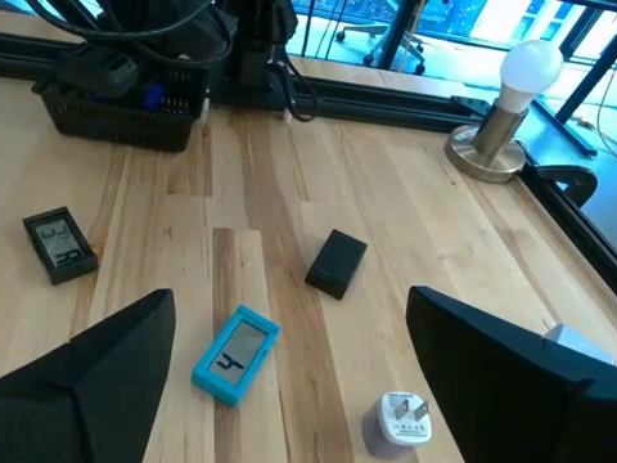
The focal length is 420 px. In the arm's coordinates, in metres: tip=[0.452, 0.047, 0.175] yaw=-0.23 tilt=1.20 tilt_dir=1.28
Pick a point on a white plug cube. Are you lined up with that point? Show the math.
White plug cube: pixel (396, 419)
Spot straight below the gripper: below the image
Error right in the image: about 0.093 m
Error up in the image: about 0.039 m
Image right, in the arm's axes = (cos(yaw), sin(yaw)) = (cos(-0.23), sin(-0.23)) = (0.974, -0.228)
Image up, in the arm's axes = (-sin(yaw), cos(yaw)) = (0.228, 0.974)
Move = error right * image right + error up * image up = 0.093 * (0.974, -0.228) + 0.039 * (0.228, 0.974) = (0.099, 0.017) m
Target = tip + move = (0.452, 0.047) + (0.099, 0.017) = (0.551, 0.064) m
Length of the move = sqrt(0.099^2 + 0.017^2) = 0.100 m
Lined up (within 0.02 m)? 0.100 >= 0.02, so no
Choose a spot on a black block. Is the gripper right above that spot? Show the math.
Black block: pixel (336, 264)
Spot straight below the gripper: below the image
Error right in the image: about 0.078 m
Error up in the image: about 0.175 m
Image right, in the arm's axes = (cos(yaw), sin(yaw)) = (cos(-0.23), sin(-0.23)) = (0.974, -0.228)
Image up, in the arm's axes = (-sin(yaw), cos(yaw)) = (0.228, 0.974)
Move = error right * image right + error up * image up = 0.078 * (0.974, -0.228) + 0.175 * (0.228, 0.974) = (0.116, 0.153) m
Target = tip + move = (0.452, 0.047) + (0.116, 0.153) = (0.568, 0.200) m
Length of the move = sqrt(0.116^2 + 0.153^2) = 0.192 m
Lined up (within 0.02 m)? 0.192 >= 0.02, so no
